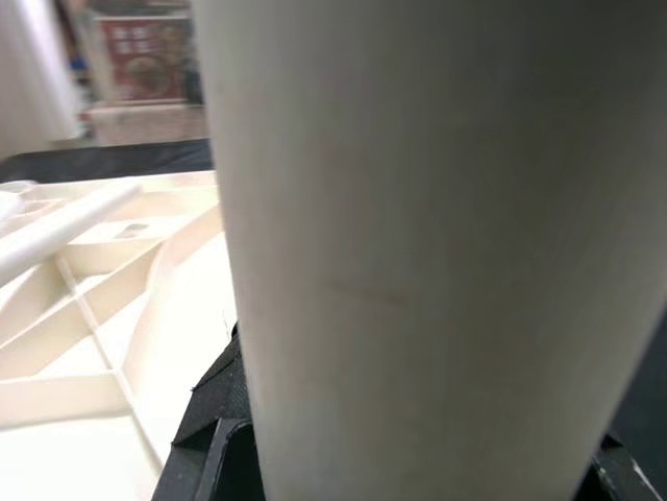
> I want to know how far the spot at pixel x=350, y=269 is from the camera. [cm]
4.9cm
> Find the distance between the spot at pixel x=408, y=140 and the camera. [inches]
1.7in
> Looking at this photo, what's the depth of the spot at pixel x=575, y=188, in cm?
4.2cm
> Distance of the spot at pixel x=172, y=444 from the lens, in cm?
6.4cm
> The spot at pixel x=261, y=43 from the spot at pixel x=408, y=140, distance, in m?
0.018m
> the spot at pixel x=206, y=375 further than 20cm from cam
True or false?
False
